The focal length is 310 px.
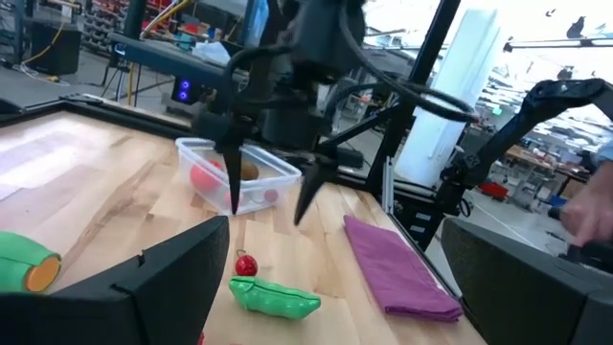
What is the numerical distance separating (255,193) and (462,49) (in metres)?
3.695

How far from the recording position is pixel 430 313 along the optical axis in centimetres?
40.0

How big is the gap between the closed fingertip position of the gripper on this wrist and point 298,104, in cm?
18.1

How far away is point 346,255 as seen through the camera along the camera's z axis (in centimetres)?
49.8

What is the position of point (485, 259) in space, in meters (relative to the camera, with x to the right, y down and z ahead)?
(0.048, 0.023, 0.084)

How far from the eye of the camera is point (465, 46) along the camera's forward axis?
3.395 metres

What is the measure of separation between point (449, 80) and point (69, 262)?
3912 millimetres

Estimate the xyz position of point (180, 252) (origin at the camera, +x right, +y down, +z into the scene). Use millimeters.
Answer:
(-31, 19, 75)

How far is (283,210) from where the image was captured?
57.0 cm

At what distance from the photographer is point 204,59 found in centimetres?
104.1

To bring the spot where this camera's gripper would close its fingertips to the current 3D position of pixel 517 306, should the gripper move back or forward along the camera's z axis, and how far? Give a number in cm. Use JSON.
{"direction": "back", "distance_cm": 3.6}

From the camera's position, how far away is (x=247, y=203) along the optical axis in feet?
1.661

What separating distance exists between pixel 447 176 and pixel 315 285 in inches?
25.69

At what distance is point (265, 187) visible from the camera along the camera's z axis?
0.520m

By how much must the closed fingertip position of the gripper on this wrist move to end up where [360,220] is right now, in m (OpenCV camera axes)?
(0.096, 0.074, 0.532)

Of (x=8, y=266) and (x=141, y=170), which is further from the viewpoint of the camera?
(x=141, y=170)

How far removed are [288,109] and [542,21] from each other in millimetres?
5087

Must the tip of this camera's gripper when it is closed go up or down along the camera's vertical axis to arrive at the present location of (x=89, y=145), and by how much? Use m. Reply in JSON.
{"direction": "up", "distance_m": 0.076}

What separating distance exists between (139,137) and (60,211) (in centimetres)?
33.3

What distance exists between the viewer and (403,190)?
34.79 inches

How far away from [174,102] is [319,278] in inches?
125.69

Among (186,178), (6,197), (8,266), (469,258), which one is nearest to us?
(469,258)

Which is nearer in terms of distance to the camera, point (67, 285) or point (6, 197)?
point (67, 285)

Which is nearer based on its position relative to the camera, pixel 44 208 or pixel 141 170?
pixel 44 208

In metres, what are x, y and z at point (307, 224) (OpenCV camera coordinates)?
(-0.002, 0.087, 0.554)

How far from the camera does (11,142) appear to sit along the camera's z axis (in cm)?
49.8

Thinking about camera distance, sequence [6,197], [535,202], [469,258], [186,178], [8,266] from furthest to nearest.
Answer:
[535,202], [186,178], [6,197], [8,266], [469,258]
